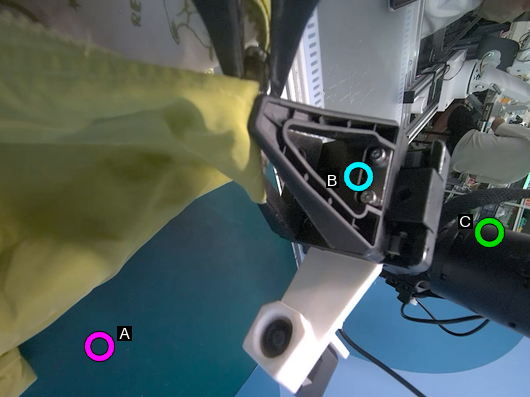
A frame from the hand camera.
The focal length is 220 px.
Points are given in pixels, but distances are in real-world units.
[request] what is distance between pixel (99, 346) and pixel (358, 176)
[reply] 313 millimeters
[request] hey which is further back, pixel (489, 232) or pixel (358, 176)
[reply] Pixel (489, 232)
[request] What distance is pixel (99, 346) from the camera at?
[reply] 239 millimeters
